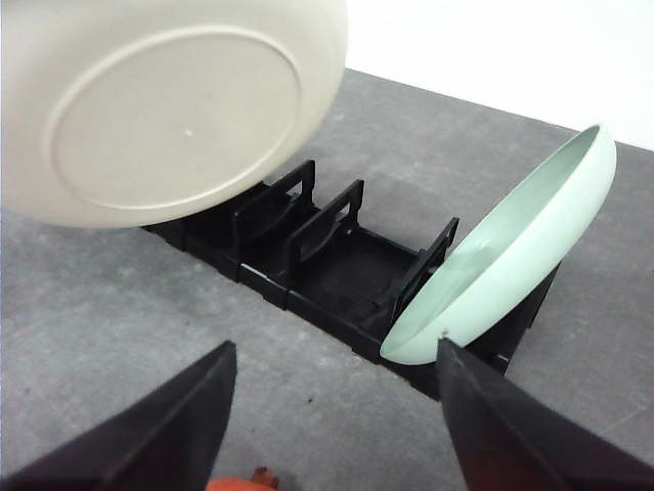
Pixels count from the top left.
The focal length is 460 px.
est. distance point (379, 411) to point (78, 329) (inches)	9.7
camera distance point (489, 149) minus point (78, 329) (inches)	8.5
point (592, 91) depth (inches)	23.6
camera range to point (379, 411) (inches)	12.9
farther item, point (114, 425) vs point (167, 21)	point (167, 21)
point (229, 95) depth value (inches)	9.4
measured distance point (229, 95) to point (167, 21) (inches)	2.0
